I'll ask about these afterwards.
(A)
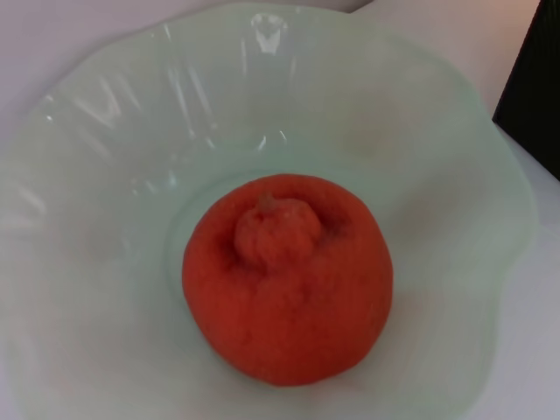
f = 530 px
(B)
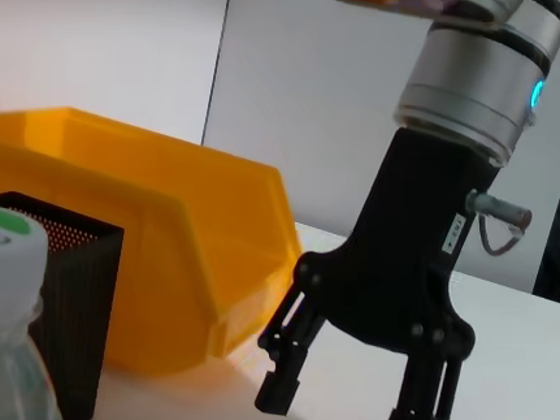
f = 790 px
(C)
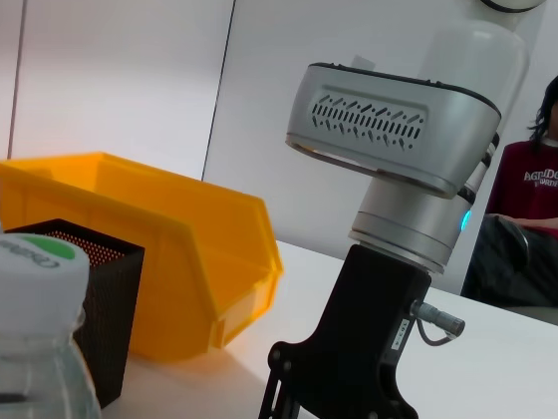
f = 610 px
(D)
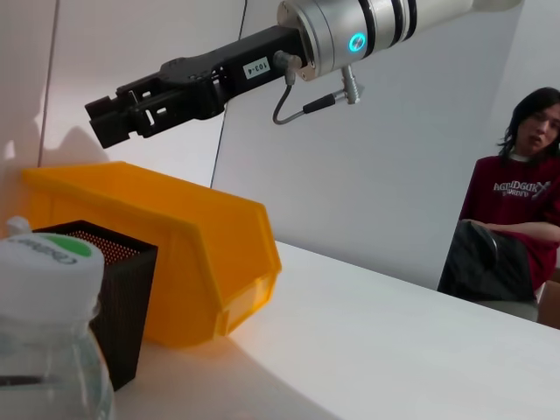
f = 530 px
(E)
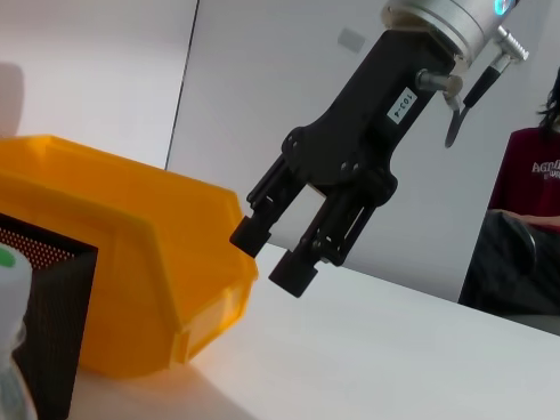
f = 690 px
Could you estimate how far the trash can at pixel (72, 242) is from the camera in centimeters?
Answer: The trash can at pixel (72, 242) sits about 39 cm away.
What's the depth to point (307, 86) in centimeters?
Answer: Somewhere near 84 cm.
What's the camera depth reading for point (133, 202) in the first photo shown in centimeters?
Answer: Approximately 27 cm.
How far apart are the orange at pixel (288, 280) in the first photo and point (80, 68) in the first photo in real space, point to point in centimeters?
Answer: Estimated: 15 cm.
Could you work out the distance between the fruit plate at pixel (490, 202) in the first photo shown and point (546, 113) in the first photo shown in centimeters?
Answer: I get 7 cm.
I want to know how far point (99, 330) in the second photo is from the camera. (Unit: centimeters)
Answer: It's about 41 cm away.
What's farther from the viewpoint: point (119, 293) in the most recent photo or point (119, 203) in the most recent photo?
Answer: My answer is point (119, 203) in the most recent photo.
